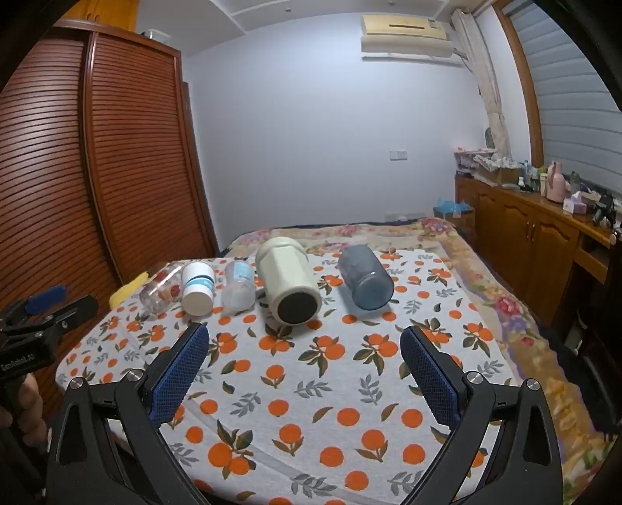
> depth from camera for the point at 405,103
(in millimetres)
1746 mm
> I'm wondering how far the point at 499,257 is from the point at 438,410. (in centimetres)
183.5 cm
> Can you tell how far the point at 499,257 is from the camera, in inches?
51.3 in
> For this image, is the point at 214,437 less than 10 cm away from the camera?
no
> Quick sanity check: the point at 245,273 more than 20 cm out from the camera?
yes
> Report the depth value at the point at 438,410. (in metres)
0.064 m
